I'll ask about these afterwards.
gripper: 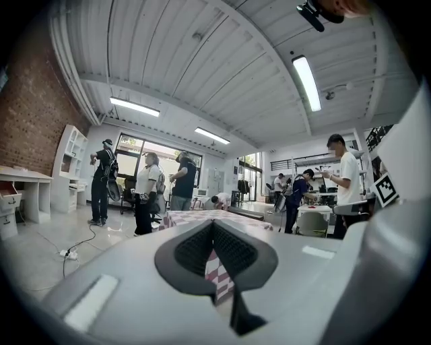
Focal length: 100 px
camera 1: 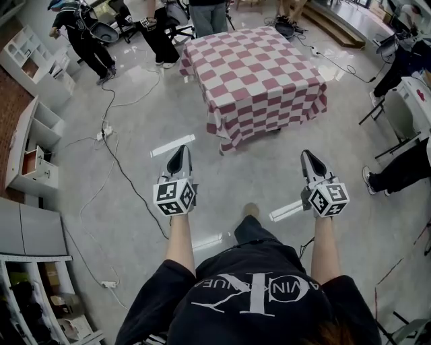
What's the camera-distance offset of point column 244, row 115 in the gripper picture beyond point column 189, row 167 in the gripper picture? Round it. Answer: Close to 70 cm.
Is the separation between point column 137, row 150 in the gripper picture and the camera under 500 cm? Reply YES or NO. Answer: YES.
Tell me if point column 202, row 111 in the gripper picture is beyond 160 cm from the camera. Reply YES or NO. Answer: YES.
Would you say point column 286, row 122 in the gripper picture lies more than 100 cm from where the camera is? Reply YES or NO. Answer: YES.
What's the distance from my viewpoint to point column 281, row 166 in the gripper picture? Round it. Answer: Estimated at 591 cm.
